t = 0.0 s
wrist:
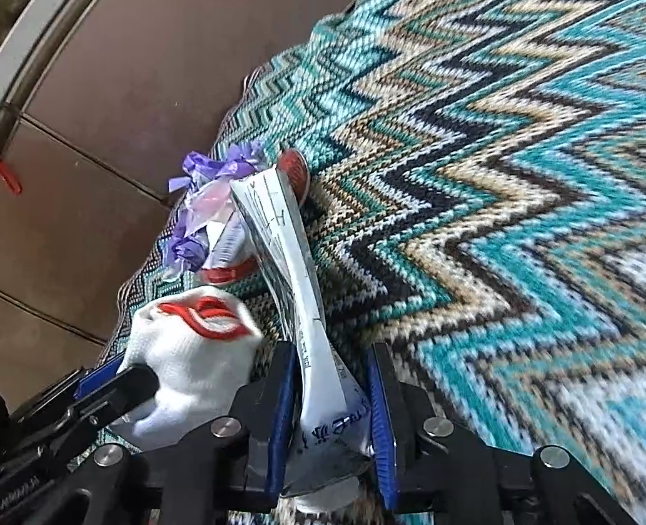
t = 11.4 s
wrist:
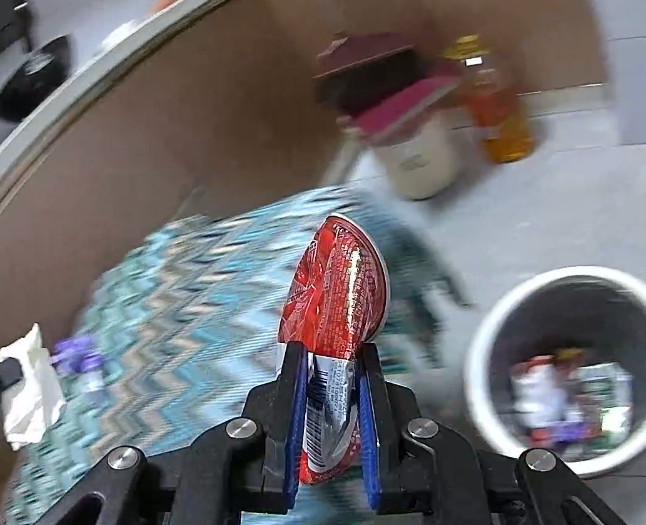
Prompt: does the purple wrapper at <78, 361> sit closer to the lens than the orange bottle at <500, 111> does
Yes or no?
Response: Yes.

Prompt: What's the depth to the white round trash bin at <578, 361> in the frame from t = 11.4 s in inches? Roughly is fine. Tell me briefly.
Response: Looks like 17 in.

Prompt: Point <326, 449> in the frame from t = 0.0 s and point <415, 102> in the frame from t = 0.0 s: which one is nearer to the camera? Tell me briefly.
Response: Point <326, 449> in the frame from t = 0.0 s is closer.

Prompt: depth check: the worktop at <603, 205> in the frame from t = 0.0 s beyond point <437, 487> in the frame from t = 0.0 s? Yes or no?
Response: Yes.

